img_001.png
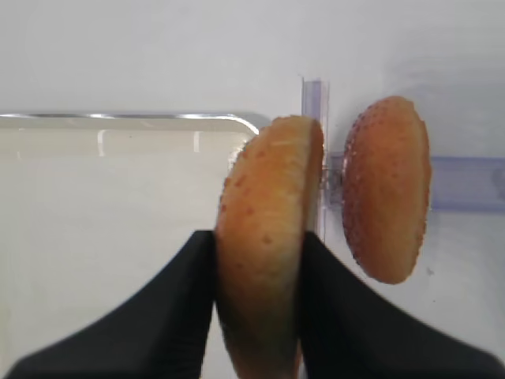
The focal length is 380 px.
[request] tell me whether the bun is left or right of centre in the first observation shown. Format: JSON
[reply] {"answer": "right"}
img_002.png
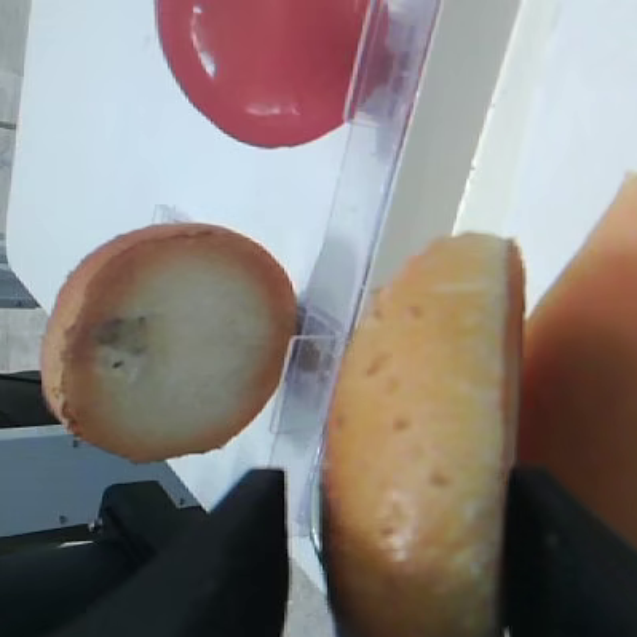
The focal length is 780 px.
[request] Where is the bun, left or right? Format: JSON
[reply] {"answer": "left"}
